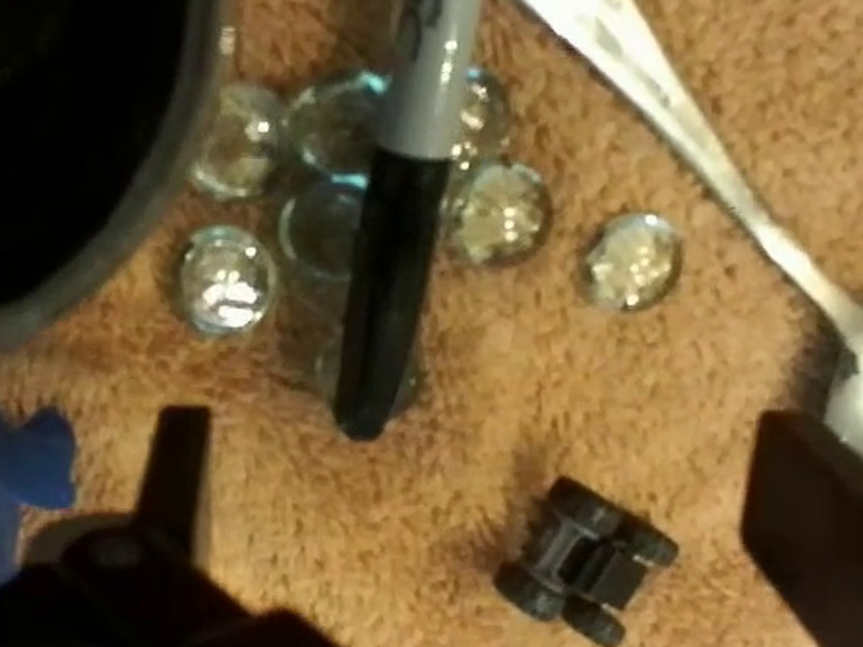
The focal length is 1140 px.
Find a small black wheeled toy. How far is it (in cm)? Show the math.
Pixel: (583, 560)
Endpoints: (553, 621), (620, 507)
Size in the image = √((620 − 553)² + (621 − 507)²) = 132 px
Actual size ≈ 2.4 cm
Depth = focal length × actual size / size in the image = 1140 × 2.4 / 132 = 20.7 cm
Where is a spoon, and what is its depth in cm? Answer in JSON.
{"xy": [678, 106], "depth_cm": 19.2}
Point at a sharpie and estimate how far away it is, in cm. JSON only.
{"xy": [444, 7], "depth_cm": 16.8}
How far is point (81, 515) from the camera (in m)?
0.21
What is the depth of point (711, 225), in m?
0.20
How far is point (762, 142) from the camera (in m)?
0.20
